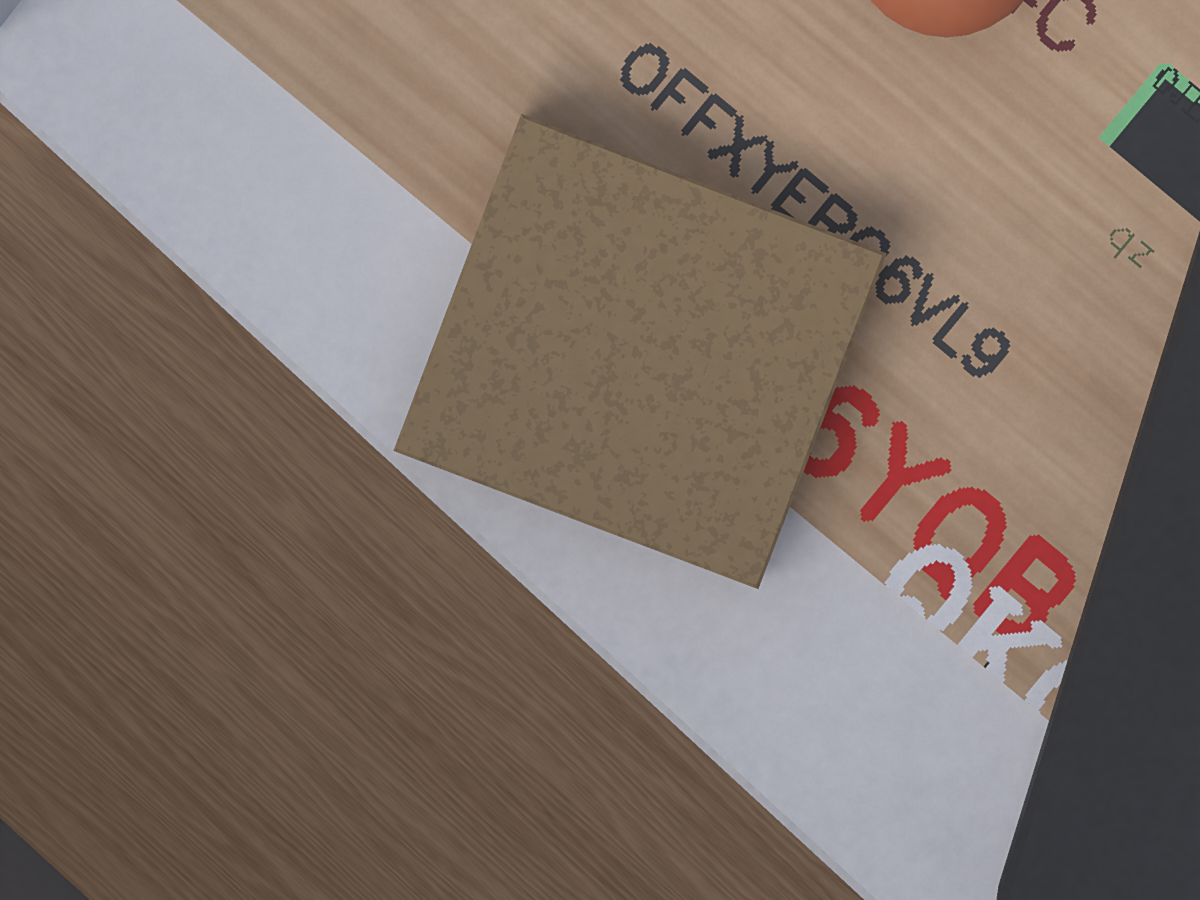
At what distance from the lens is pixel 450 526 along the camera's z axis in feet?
6.158

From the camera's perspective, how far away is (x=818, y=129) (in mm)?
1034

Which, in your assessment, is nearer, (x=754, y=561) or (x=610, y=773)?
(x=754, y=561)

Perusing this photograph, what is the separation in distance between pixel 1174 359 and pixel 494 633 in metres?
0.873

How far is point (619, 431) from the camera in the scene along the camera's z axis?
101.0cm

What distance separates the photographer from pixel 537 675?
1.880 meters

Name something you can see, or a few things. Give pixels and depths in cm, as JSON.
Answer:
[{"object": "box", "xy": [639, 351], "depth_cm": 101.0}]

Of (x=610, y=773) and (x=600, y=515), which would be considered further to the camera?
(x=610, y=773)

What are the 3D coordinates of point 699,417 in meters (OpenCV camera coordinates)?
(0.022, -0.007, 1.011)

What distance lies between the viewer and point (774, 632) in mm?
1039

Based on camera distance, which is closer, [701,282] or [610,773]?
[701,282]

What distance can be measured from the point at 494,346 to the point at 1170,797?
183 millimetres

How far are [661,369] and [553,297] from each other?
0.028 m

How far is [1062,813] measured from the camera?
3.381 ft

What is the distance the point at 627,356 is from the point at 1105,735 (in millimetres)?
138

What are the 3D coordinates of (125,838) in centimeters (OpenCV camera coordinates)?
(-19.4, 15.9, 187.8)

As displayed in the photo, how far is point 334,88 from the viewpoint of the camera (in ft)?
3.385

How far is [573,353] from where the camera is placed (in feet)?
3.313
